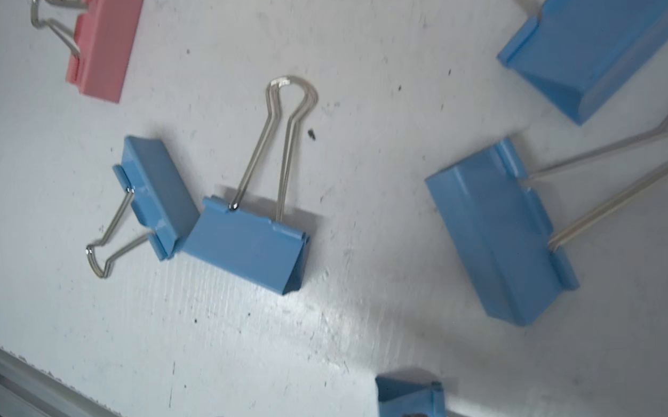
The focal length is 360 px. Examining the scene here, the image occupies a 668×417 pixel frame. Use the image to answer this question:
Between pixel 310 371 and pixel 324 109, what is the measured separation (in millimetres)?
100

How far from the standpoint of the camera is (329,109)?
139 millimetres

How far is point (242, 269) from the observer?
0.450ft

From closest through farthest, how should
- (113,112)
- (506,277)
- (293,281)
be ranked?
(506,277), (293,281), (113,112)

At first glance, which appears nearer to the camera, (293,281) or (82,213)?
(293,281)

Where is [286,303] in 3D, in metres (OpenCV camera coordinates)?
(-0.020, 0.038, 0.148)

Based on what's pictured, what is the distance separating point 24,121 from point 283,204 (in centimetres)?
16.8

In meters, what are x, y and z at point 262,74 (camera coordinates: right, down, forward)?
(-0.030, -0.051, 0.146)

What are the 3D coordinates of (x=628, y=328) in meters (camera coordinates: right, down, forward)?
(0.088, 0.034, 0.120)

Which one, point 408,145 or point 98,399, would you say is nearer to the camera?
point 408,145

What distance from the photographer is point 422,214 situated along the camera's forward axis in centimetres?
13.3

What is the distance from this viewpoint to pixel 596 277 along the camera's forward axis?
12.1 centimetres

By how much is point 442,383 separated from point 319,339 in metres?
0.05

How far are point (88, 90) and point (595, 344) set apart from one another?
0.722 ft

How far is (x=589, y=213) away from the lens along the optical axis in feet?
0.39

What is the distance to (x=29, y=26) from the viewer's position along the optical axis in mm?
180

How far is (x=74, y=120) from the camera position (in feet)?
0.57

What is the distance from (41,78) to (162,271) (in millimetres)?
125

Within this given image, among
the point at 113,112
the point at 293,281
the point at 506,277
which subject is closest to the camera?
the point at 506,277

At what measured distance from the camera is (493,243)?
0.12 metres

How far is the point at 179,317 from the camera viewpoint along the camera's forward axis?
0.16 m

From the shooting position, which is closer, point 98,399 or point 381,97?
point 381,97

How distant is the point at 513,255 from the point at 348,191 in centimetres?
5.7
